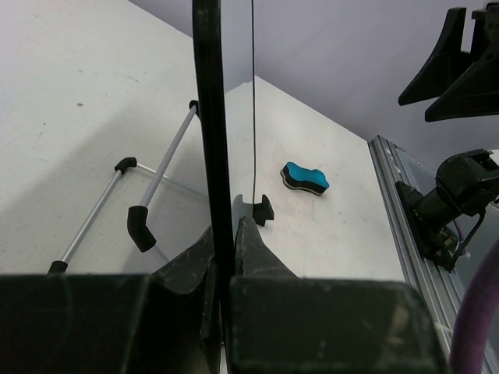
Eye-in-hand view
What is the depth value of the blue eraser in centimetres? No need to be exact.
About 43 cm.
What length does the blue eraser have in centimetres? No need to be exact.
Around 8 cm long.
